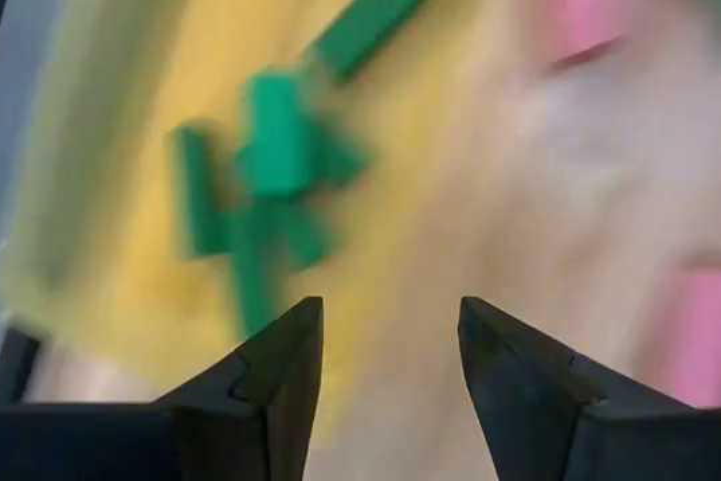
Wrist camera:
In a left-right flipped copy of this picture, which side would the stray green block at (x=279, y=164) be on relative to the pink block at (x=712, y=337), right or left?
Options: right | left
right
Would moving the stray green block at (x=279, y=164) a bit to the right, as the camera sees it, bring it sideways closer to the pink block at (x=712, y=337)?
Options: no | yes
yes
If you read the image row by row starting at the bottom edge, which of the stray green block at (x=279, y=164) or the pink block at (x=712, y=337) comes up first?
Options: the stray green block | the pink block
the pink block
